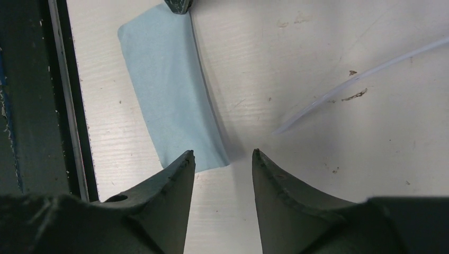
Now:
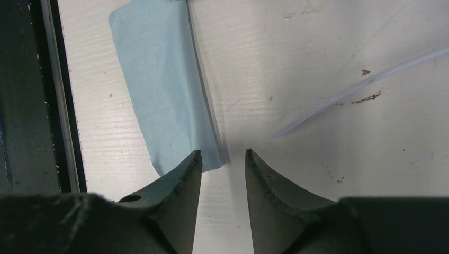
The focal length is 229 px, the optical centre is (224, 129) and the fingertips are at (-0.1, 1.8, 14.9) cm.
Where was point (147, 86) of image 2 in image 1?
[155, 93]
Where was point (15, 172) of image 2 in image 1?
[25, 180]
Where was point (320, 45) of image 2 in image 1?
[312, 50]
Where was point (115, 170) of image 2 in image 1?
[125, 172]
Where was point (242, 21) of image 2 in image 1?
[241, 31]
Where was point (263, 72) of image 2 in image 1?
[262, 75]
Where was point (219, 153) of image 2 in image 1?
[226, 152]
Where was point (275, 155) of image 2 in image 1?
[276, 151]
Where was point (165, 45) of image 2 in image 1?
[171, 55]
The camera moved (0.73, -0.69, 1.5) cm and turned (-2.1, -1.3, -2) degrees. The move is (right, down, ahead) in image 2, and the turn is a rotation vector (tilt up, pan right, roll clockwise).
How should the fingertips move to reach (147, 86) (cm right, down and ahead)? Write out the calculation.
Match in image 1: (155, 93)
Lens distortion: small
With the camera's turn undone = (155, 93) rotated by (2.1, 1.3, 2) degrees = (162, 82)
Disparity in x = 162 - 147 = 15 px
Pixels from centre = 162 - 224 = -62 px
Depth = (focal length * move right - pixels from centre * move ahead) / disparity = (229 * 0.73 - (-62) * 1.5) / 15 = (167.17 - (-93)) / 15 = 260.17 / 15 = 17.3 cm
Right of the camera = (x - centre x) * depth / focal length = (147 - 224) * 17.3 / 229 = -5.8 cm
Down from the camera = (y - centre y) * depth / focal length = (86 - 129) * 17.3 / 229 = -3.2 cm
From the fingertips = (right, down, depth) - fingertips = (-5.8, -3.2, 17.3) - (-0.1, 1.8, 14.9) = (-5.7, -5.0, 2.4) cm
Between the fingers? no
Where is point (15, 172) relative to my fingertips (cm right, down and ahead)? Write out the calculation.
Match in image 1: (25, 180)
Lens distortion: small
With the camera's turn undone = (25, 180) rotated by (2.1, 1.3, 2) degrees = (34, 164)
Disparity in x = 34 - 15 = 19 px
Pixels from centre = 34 - 224 = -190 px
Depth = (focal length * move right - pixels from centre * move ahead) / disparity = (229 * 0.73 - (-190) * 1.5) / 19 = (167.17 - (-285)) / 19 = 452.17 / 19 = 23.8 cm
Right of the camera: about -22.1 cm
Down from the camera: about 4.6 cm
From the fingertips = (right, down, depth) - fingertips = (-22.1, 4.6, 23.8) - (-0.1, 1.8, 14.9) = (-22.0, 2.8, 8.9) cm
Between the fingers? no
